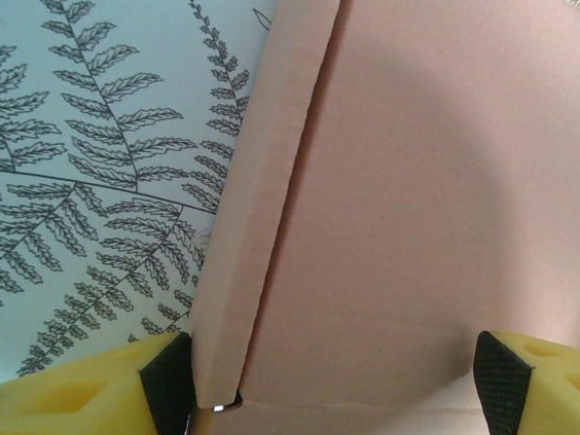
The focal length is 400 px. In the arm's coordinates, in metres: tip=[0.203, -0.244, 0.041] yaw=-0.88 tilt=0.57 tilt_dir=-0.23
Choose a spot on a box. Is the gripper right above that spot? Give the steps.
Box: pixel (441, 177)
Going straight down, the gripper lands at: (335, 350)
Offset right in the picture ≈ 0.029 m
Offset up in the picture ≈ 0.040 m
Picture right, in the arm's axes = (cos(yaw), sin(yaw)) = (cos(-0.88), sin(-0.88)) = (0.637, -0.771)
Picture up, in the arm's axes = (-sin(yaw), cos(yaw)) = (0.771, 0.637)
Move = offset right × picture right + offset up × picture up = 0.029 × (0.637, -0.771) + 0.040 × (0.771, 0.637) = (0.049, 0.003) m
New position = tip + move = (0.203, -0.244) + (0.049, 0.003) = (0.252, -0.241) m
Length of the move = √(0.049² + 0.003²) = 0.049 m
Lined up (within 0.02 m)? 0.049 ≥ 0.02, so no
